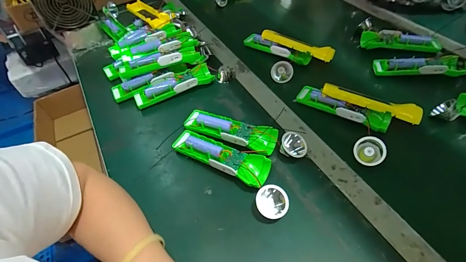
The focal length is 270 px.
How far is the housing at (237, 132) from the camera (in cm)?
47.3
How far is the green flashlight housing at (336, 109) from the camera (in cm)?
49.9
